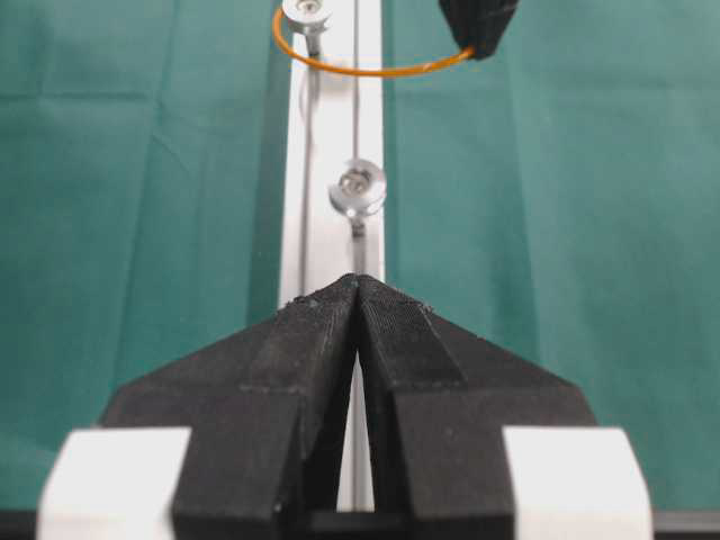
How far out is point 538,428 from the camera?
59mm

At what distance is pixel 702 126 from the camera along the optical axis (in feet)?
1.626

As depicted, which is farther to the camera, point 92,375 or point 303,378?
point 92,375

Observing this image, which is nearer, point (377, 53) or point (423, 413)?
point (423, 413)

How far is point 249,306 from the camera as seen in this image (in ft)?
1.430

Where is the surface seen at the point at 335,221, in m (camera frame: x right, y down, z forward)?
(-0.007, -0.028, 0.452)

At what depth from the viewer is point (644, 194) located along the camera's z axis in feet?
1.538

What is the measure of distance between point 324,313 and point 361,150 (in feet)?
1.311

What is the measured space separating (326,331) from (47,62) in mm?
530

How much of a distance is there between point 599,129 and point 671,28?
0.401 feet

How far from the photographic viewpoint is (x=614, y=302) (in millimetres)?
430

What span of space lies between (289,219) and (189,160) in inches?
3.56

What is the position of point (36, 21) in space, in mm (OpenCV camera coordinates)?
(-245, -192, 560)

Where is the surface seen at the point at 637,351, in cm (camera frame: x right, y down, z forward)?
(16.8, 5.0, 41.4)

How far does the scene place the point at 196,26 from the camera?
1.829 feet

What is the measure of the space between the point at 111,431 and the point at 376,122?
456 millimetres

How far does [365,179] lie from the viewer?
0.421 meters

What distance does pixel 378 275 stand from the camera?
0.431m

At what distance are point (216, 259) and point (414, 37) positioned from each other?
0.236 metres

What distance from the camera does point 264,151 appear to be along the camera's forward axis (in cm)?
49.7
